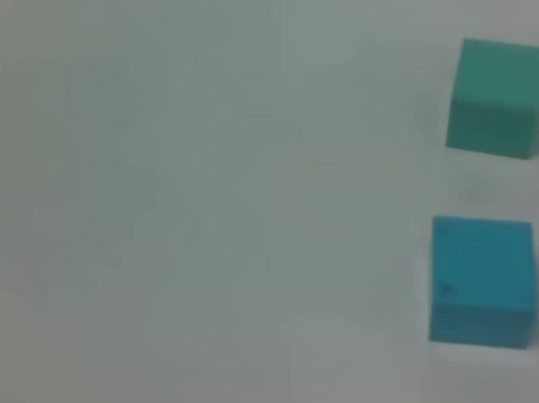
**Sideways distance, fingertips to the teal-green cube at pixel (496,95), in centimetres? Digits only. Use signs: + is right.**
13.0

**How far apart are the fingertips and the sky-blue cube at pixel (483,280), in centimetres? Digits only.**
24.1

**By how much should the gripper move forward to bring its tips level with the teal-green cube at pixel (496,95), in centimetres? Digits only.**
25.4

